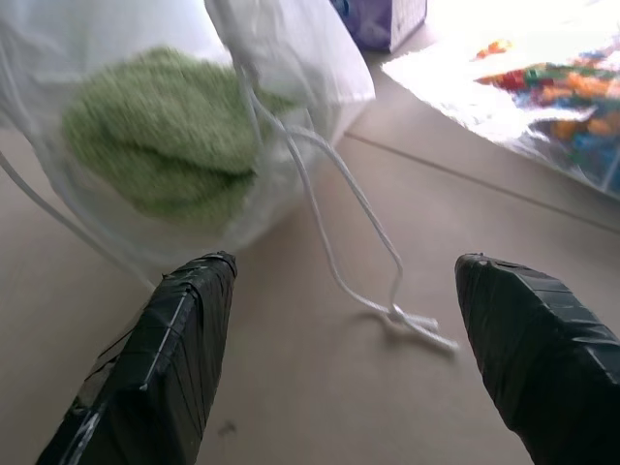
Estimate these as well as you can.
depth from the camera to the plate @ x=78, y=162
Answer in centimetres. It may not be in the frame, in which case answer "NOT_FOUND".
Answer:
NOT_FOUND
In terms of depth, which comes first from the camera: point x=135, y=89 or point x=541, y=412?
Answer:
point x=541, y=412
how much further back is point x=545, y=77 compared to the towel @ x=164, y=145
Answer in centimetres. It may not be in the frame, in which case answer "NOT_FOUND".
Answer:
approximately 10.3 cm
